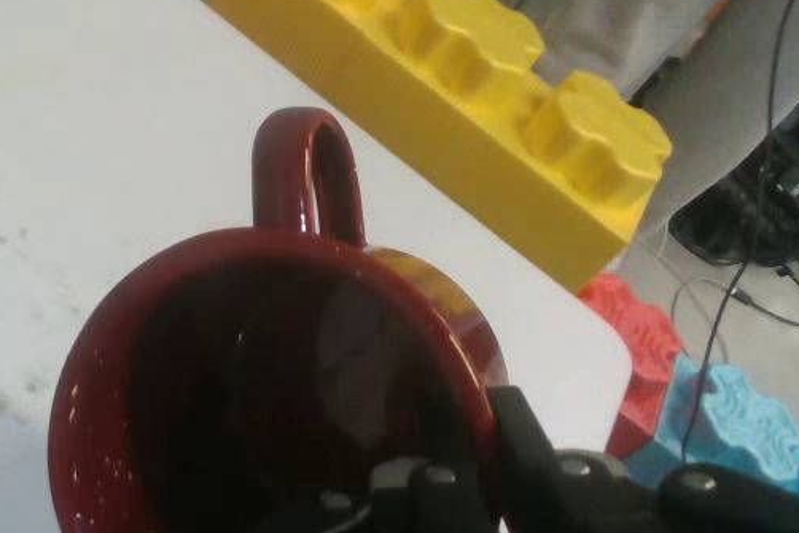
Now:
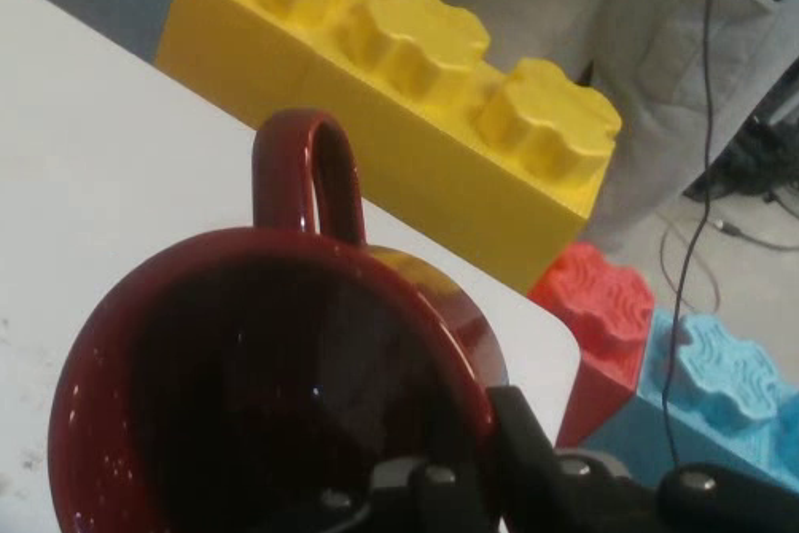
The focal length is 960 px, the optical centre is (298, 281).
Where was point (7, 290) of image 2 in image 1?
[27, 200]
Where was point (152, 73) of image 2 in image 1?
[203, 11]
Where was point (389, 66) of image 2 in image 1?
[438, 59]
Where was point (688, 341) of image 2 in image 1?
[713, 389]
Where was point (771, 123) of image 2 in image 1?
[793, 193]
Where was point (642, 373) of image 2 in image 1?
[661, 418]
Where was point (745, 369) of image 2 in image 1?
[768, 427]
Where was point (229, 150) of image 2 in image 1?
[278, 100]
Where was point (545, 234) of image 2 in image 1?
[581, 255]
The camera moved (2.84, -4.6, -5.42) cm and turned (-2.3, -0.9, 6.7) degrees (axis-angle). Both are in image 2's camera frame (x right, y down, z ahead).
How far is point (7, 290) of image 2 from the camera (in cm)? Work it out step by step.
Same point in image 1: (27, 200)
Lens distortion: small
With the camera's turn undone = (27, 200) rotated by (2.3, 0.9, -6.7) degrees = (32, 193)
Shift in y = 193 - 290 = -97 px
Pixels from centre = 193 - 281 = -88 px
Depth = (focal length * move down - pixels from centre * move ahead) / shift = (960 * (-4.6) - (-88) * (-5.42)) / (-97) = (-4416 - 476.96) / (-97) = -4892.96 / (-97) = 50.4 cm
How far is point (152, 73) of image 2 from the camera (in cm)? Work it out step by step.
Same point in image 1: (203, 11)
Lens distortion: small
With the camera's turn undone = (203, 11) rotated by (2.3, 0.9, -6.7) degrees = (184, -18)
Shift in y = -18 - 73 = -91 px
Pixels from centre = -18 - 281 = -299 px
Depth = (focal length * move down - pixels from centre * move ahead) / shift = (960 * (-4.6) - (-299) * (-5.42)) / (-91) = (-4416 - 1620.58) / (-91) = -6036.58 / (-91) = 66.3 cm
